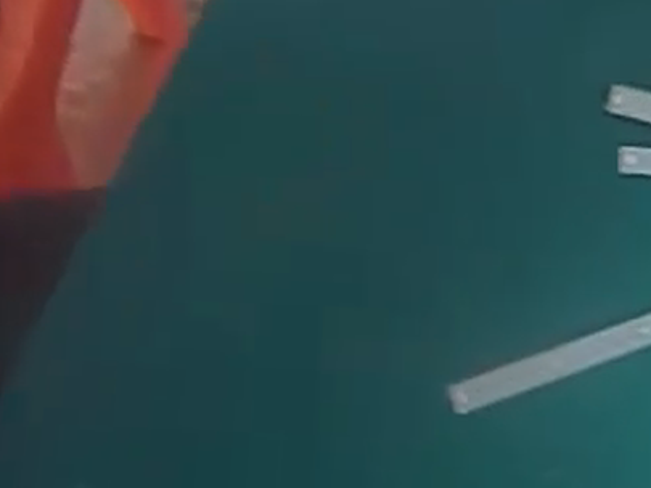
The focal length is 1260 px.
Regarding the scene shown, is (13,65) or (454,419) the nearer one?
(454,419)

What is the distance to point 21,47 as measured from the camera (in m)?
0.790

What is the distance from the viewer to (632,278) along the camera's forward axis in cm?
43.6

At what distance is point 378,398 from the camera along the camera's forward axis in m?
0.421

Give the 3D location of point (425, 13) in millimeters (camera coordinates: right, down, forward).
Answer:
(37, -85, 461)

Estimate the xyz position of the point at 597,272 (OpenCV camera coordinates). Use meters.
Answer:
(0.095, 0.010, 0.437)

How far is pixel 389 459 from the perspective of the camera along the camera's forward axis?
41.6 centimetres

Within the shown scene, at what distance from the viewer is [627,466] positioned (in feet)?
1.373

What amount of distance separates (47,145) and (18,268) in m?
0.241

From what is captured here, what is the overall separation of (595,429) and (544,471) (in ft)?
0.076

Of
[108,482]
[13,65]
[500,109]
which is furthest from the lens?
[13,65]

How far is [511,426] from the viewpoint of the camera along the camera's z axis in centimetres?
42.0

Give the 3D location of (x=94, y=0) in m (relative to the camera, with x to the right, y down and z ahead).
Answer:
(-0.240, -0.252, 1.294)

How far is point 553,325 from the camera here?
0.430 meters

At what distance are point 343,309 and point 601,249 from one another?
9.4cm

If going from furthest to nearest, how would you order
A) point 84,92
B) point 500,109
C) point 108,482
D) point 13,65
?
point 84,92
point 13,65
point 500,109
point 108,482

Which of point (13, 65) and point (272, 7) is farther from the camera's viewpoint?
point (13, 65)

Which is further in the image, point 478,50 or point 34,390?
point 478,50

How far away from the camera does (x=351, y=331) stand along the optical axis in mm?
425

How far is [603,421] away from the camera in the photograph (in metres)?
0.423

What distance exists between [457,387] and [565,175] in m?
0.088

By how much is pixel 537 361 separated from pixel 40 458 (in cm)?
16.7

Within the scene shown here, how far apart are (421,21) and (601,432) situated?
6.31 inches
